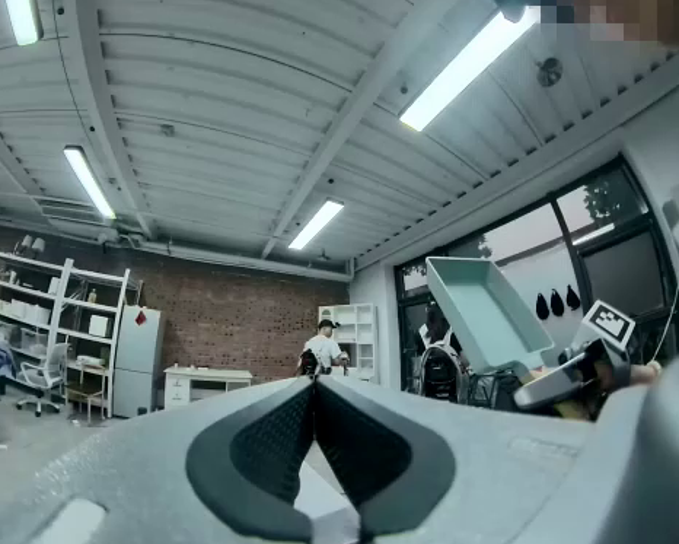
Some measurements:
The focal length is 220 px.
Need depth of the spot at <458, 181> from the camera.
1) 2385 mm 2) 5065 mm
1)
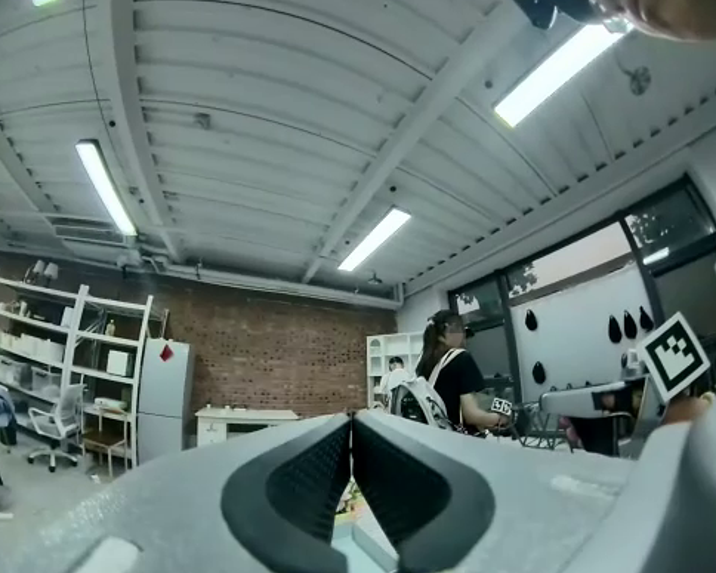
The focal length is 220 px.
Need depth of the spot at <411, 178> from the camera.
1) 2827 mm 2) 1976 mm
2)
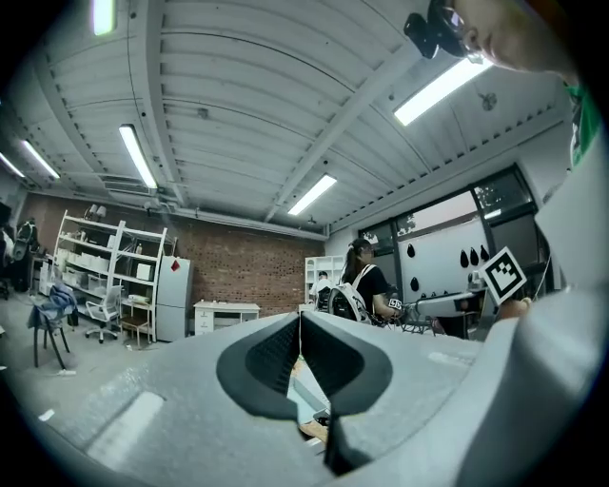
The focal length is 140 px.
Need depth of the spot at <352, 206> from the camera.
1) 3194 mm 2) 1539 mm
1)
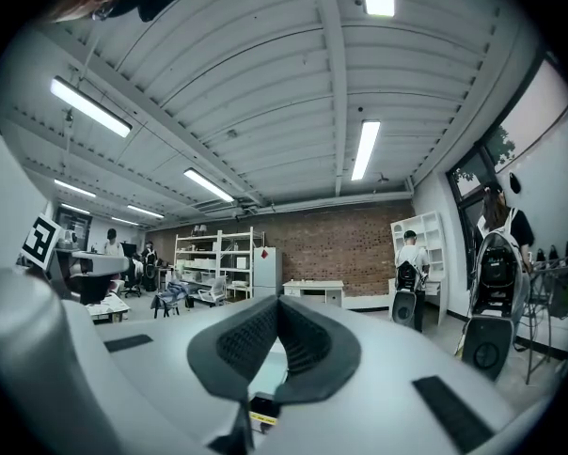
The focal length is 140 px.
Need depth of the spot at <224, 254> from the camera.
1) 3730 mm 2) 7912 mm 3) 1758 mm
1)
